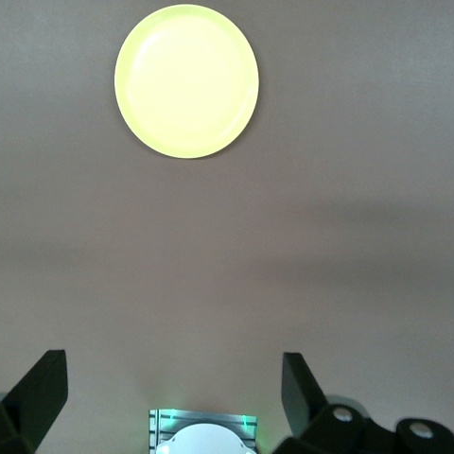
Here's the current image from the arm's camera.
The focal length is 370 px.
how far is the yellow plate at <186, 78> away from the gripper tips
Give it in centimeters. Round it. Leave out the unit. 41
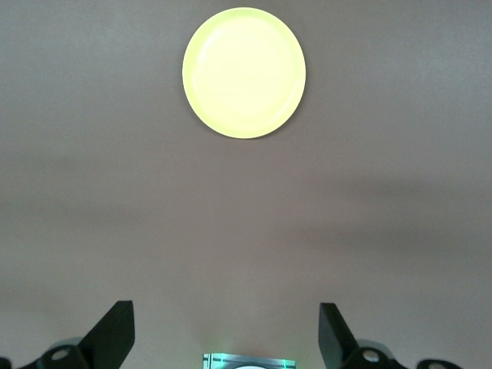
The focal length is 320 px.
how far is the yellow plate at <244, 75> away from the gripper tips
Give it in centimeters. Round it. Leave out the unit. 40
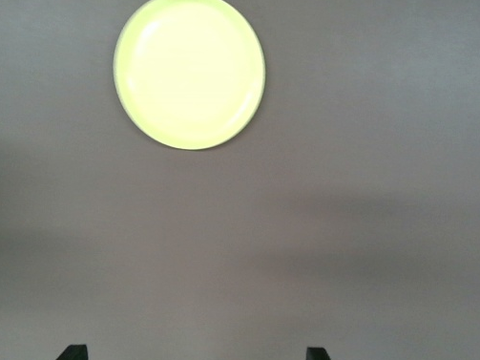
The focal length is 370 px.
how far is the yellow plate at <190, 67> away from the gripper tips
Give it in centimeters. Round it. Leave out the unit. 40
